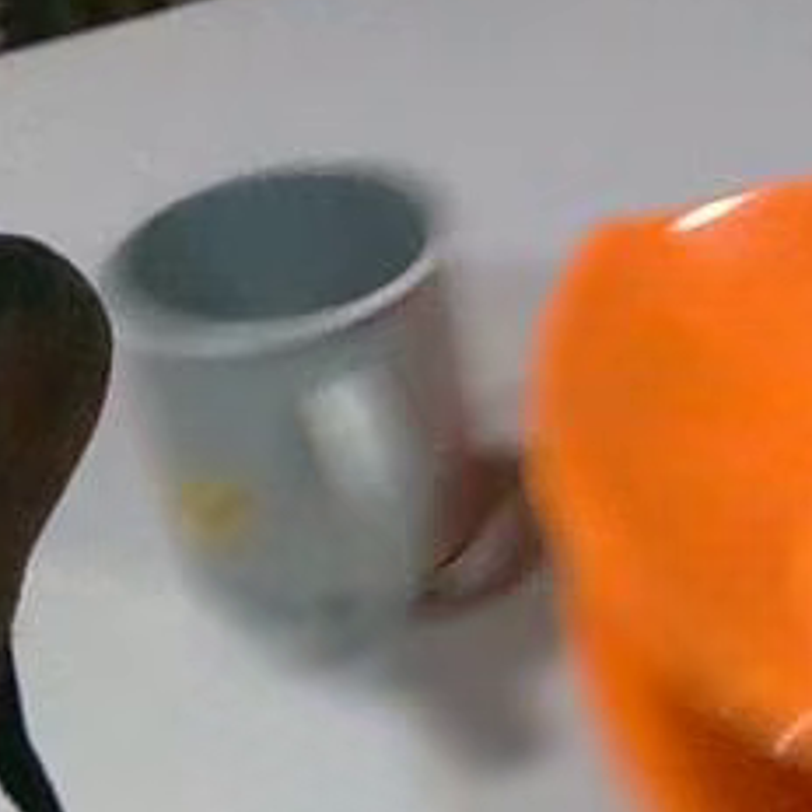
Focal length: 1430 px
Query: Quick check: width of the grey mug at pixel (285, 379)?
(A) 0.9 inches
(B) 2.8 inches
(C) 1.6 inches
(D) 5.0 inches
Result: (B) 2.8 inches
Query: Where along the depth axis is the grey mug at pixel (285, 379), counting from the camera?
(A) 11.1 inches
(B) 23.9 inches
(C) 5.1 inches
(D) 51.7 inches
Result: (A) 11.1 inches
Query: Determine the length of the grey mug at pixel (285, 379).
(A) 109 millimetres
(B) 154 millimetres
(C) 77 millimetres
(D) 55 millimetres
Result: (A) 109 millimetres
